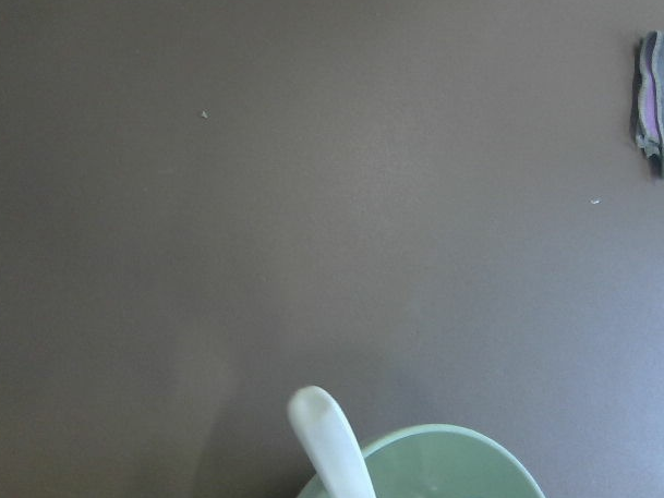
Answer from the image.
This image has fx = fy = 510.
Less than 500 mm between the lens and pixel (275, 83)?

yes

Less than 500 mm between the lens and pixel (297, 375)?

yes

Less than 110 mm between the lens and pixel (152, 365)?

no

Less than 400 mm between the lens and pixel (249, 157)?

yes

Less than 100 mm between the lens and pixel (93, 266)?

no

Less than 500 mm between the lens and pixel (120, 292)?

yes

